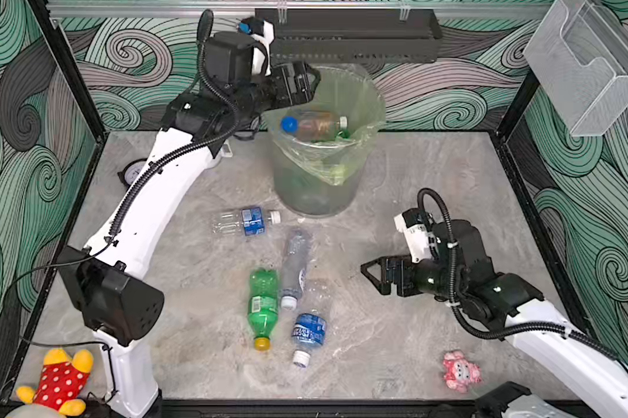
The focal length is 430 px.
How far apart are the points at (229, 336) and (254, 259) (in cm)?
17.9
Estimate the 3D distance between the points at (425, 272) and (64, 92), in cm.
96.2
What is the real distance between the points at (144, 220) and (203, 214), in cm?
58.8
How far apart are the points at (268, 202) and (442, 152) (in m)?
0.51
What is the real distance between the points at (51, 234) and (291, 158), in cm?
62.7
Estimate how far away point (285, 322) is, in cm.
88.2
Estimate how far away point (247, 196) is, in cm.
109.3
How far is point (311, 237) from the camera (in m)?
1.01
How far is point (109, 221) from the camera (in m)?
0.49
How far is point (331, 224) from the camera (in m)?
1.04
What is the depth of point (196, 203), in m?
1.08
